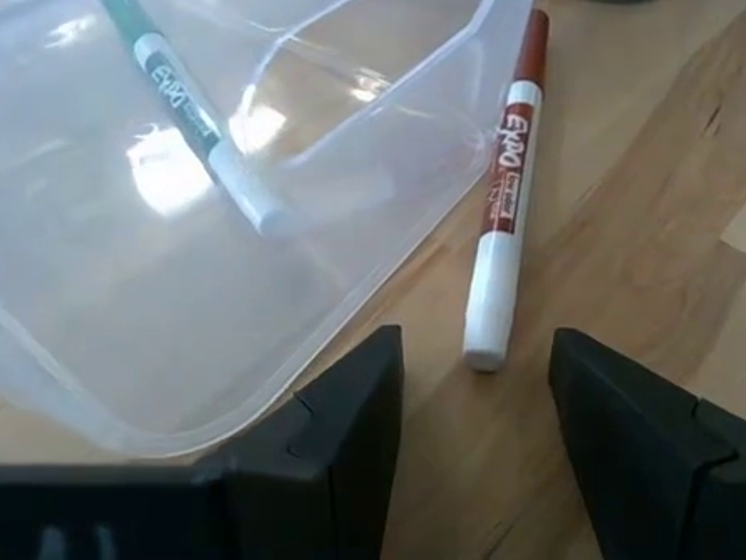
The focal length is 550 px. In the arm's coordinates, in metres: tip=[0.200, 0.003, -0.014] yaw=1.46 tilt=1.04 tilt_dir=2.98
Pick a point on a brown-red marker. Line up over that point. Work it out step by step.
Brown-red marker: at (503, 183)
Spot straight below the gripper: (488, 357)
Error right in the image ≈ 0.004 m
Error up in the image ≈ 0.043 m
Image right, in the arm's axes = (cos(yaw), sin(yaw)) = (cos(1.46), sin(1.46)) = (0.111, 0.994)
Image up, in the arm's axes = (-sin(yaw), cos(yaw)) = (-0.994, 0.111)
Move = error right × image right + error up × image up = 0.004 × (0.111, 0.994) + 0.043 × (-0.994, 0.111) = (-0.042, 0.009) m
Target = tip + move = (0.200, 0.003) + (-0.042, 0.009) = (0.158, 0.012) m
Length of the move = √((-0.042)² + 0.009²) = 0.043 m
Lined up before the move (within 0.02 m)? 0.043 ≥ 0.02, so no
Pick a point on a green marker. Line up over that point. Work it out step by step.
Green marker: at (185, 108)
Spot straight below the gripper: (488, 357)
Error right in the image ≈ -0.078 m
Error up in the image ≈ 0.065 m
Image right, in the arm's axes = (cos(yaw), sin(yaw)) = (cos(1.46), sin(1.46)) = (0.111, 0.994)
Image up, in the arm's axes = (-sin(yaw), cos(yaw)) = (-0.994, 0.111)
Move = error right × image right + error up × image up = -0.078 × (0.111, 0.994) + 0.065 × (-0.994, 0.111) = (-0.073, -0.070) m
Target = tip + move = (0.200, 0.003) + (-0.073, -0.070) = (0.127, -0.067) m
Length of the move = √((-0.073)² + (-0.070)²) = 0.101 m
Lined up before the move (within 0.02 m)? 0.101 ≥ 0.02, so no
